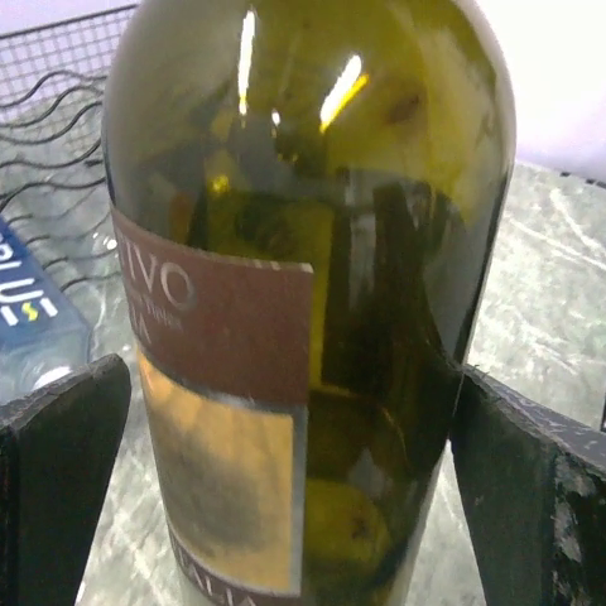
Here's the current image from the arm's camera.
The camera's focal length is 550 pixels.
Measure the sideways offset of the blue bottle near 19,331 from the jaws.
left by 17.1 centimeters
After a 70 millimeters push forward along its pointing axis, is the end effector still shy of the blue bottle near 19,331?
yes
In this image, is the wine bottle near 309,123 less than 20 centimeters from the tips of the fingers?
yes
